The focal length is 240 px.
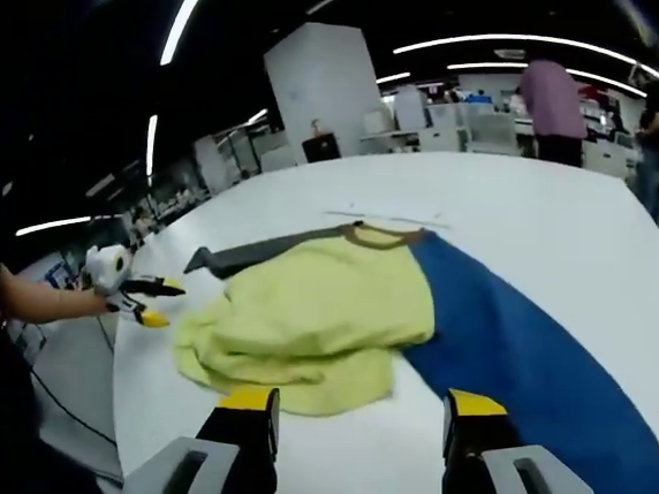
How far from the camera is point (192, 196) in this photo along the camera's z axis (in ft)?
15.821

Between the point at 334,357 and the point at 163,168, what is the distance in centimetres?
583.6

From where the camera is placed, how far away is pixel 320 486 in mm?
101

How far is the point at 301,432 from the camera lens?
0.143 m

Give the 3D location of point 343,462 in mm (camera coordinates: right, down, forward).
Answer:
(5, 139, 114)

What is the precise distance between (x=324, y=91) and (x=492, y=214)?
2.851m

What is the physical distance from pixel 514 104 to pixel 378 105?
3.142 m

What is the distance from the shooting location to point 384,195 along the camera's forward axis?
53.4 cm

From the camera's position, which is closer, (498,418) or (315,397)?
(498,418)

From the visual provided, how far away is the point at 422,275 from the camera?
0.242m

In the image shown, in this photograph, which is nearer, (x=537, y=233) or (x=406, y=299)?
(x=406, y=299)

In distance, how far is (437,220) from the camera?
365mm

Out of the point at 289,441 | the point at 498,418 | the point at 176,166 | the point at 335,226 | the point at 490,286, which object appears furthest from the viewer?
the point at 176,166

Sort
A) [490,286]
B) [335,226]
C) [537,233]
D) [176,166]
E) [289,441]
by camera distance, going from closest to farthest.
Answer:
[289,441], [490,286], [537,233], [335,226], [176,166]

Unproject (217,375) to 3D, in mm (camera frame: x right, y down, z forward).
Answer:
(-124, 131, 214)

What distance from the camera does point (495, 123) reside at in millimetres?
1525

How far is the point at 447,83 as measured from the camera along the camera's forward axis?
3.838 m

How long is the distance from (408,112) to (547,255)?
93.60 inches

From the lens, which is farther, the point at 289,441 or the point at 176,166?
the point at 176,166

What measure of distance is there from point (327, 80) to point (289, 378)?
3154 millimetres

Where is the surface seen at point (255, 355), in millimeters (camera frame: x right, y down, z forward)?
(-69, 95, 198)

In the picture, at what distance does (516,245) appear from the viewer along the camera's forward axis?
250 millimetres

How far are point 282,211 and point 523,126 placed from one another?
6.775 ft
